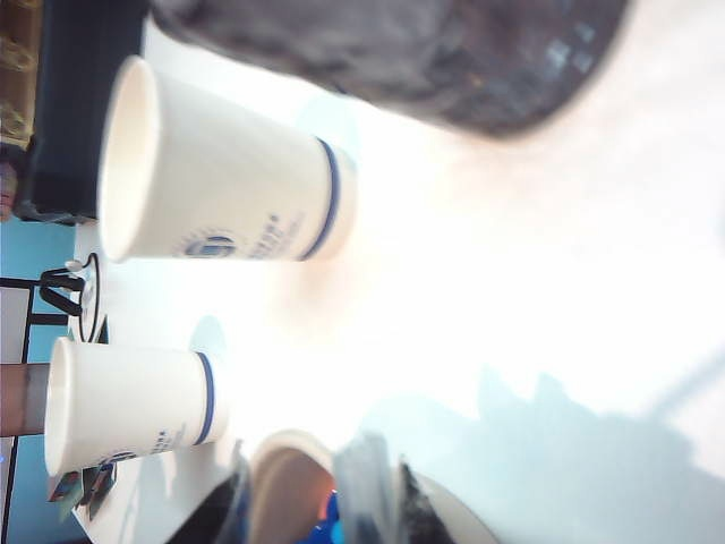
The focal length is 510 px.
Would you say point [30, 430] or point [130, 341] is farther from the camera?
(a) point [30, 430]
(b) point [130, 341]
(a) point [30, 430]

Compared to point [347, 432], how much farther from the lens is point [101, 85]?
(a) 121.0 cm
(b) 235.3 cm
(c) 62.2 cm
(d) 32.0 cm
(d) 32.0 cm

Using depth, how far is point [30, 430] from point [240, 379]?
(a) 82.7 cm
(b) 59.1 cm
(b) 59.1 cm

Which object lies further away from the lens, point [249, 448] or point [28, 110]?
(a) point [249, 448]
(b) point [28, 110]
(b) point [28, 110]

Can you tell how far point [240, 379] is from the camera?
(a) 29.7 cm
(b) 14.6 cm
(a) 29.7 cm

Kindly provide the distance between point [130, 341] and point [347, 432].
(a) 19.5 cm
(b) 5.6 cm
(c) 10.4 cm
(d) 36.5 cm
(d) 36.5 cm

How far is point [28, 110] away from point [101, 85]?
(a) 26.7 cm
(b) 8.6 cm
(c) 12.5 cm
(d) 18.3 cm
(b) 8.6 cm

